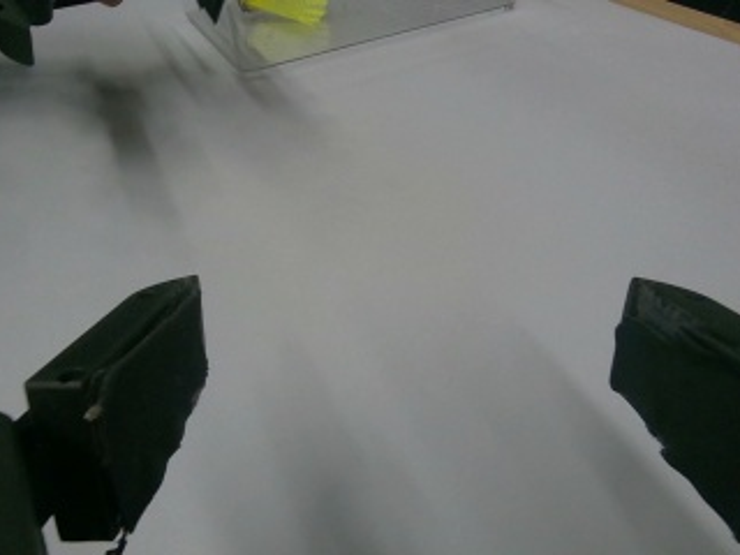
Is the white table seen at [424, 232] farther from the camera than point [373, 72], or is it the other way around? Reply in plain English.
Of the white table seen at [424, 232] and point [373, 72], the one sitting further away is point [373, 72].

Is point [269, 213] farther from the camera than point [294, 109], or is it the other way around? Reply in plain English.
Of point [269, 213] and point [294, 109], the one sitting further away is point [294, 109].

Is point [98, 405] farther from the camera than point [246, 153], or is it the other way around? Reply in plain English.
Of point [98, 405] and point [246, 153], the one sitting further away is point [246, 153].

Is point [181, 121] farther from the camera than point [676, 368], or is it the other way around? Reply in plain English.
Of point [181, 121] and point [676, 368], the one sitting further away is point [181, 121].

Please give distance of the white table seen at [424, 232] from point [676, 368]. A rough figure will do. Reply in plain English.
The Euclidean distance from the white table seen at [424, 232] to point [676, 368] measures 6in.

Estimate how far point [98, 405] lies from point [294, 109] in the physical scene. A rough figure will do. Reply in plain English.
Point [294, 109] and point [98, 405] are 11in apart.

